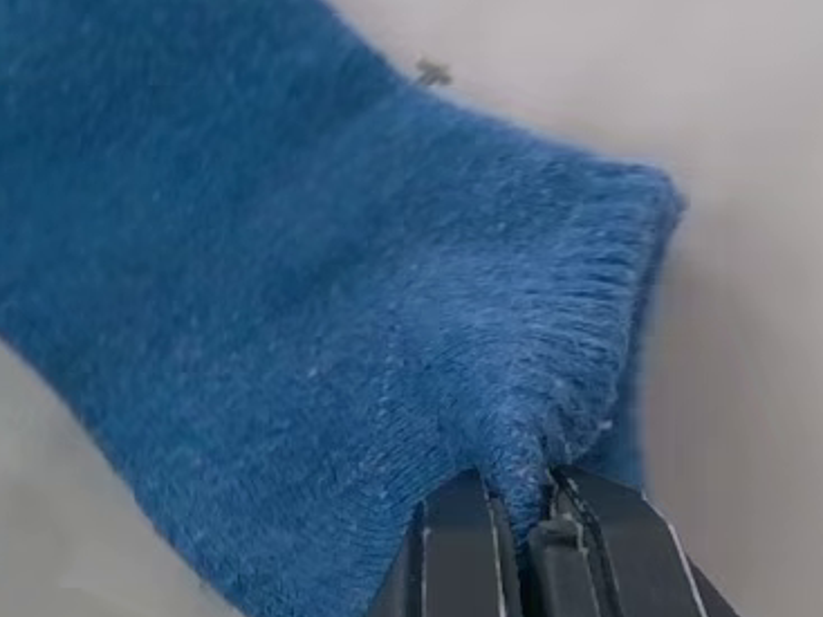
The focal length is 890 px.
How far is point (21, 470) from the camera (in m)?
0.153
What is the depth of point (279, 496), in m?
0.112
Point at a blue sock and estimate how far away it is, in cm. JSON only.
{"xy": [312, 290], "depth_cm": 12.2}
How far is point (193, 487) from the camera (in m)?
0.119
